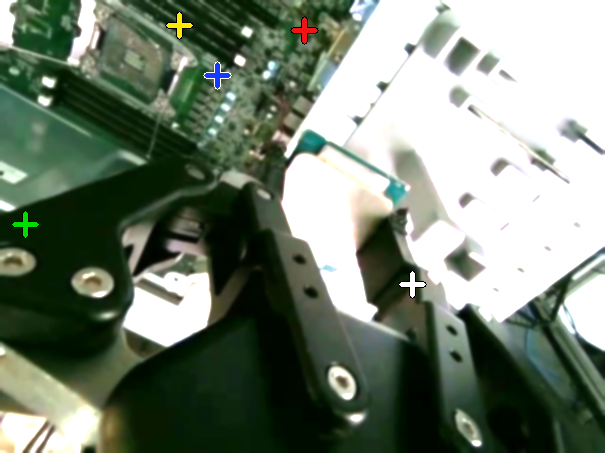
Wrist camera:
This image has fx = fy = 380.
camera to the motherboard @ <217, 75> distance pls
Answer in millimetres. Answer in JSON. {"answer_mm": 346}
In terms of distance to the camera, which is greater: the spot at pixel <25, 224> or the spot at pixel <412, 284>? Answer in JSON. {"answer": "spot at pixel <412, 284>"}
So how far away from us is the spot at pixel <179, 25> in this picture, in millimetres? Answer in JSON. {"answer_mm": 326}
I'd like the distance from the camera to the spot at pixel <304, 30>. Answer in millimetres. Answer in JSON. {"answer_mm": 322}
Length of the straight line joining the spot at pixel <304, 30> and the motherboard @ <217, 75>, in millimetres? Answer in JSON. {"answer_mm": 89}
